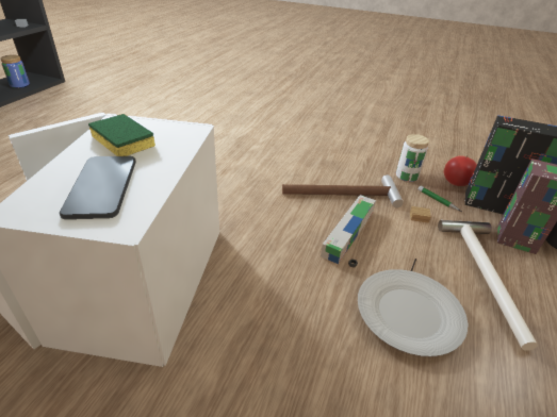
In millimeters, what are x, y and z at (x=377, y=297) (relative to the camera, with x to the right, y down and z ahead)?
(185, 167, 732)

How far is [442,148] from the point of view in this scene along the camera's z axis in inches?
48.92

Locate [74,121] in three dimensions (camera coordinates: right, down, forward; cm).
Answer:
(-37.0, -15.7, 70.1)

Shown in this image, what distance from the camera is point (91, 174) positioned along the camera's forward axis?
0.551 meters

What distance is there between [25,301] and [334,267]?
0.539 meters

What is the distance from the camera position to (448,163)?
41.32 inches

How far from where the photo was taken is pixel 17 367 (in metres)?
0.592

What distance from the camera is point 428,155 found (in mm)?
1199

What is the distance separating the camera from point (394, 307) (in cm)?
71.8

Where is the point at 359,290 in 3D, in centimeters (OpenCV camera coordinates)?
(15.1, 15.4, 73.1)

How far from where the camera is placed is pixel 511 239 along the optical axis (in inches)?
34.12

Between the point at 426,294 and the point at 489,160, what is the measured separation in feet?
1.260

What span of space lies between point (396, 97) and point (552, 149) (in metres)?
0.802

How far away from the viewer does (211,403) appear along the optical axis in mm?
564

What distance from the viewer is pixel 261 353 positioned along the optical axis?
2.078ft

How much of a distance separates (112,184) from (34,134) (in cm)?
24.8

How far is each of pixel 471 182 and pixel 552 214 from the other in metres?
0.223

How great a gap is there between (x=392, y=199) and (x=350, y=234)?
0.684 feet
